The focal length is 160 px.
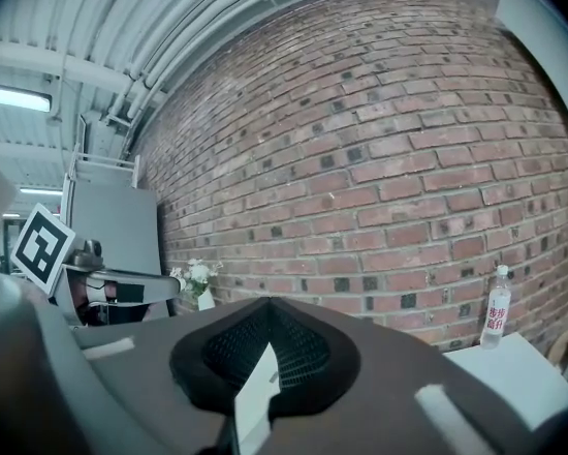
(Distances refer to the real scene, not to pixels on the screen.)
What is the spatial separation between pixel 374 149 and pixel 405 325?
1.598ft

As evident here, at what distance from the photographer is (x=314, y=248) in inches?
17.71

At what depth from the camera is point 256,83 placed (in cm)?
53.7

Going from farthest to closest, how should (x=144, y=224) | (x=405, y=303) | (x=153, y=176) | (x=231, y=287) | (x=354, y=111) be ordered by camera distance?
(x=153, y=176)
(x=144, y=224)
(x=231, y=287)
(x=354, y=111)
(x=405, y=303)

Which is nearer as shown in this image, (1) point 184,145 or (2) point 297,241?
(2) point 297,241

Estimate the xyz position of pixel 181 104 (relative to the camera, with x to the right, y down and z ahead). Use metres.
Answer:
(-0.767, -0.934, 0.849)

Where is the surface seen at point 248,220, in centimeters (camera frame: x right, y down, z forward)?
(-12.9, -2.4, 55.4)

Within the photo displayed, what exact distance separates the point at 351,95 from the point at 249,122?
0.39m

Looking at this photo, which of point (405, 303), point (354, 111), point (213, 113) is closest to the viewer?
point (405, 303)

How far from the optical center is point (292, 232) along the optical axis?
48.0 centimetres

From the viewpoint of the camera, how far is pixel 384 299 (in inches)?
14.33

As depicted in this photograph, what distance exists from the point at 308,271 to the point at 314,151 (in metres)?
0.36

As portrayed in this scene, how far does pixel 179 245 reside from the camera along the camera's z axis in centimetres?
78.6

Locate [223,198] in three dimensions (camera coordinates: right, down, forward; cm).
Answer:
(-25.1, -12.3, 61.3)

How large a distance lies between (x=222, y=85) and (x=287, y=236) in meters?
0.90

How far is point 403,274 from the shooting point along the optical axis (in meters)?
0.34

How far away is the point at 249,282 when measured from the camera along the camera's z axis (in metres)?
0.56

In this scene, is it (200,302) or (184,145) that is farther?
(184,145)

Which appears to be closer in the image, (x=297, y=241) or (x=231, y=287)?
(x=297, y=241)

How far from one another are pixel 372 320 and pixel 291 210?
39.9 cm

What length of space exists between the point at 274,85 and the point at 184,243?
34.72 inches

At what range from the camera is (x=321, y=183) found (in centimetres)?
43.7

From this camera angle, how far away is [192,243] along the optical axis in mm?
721
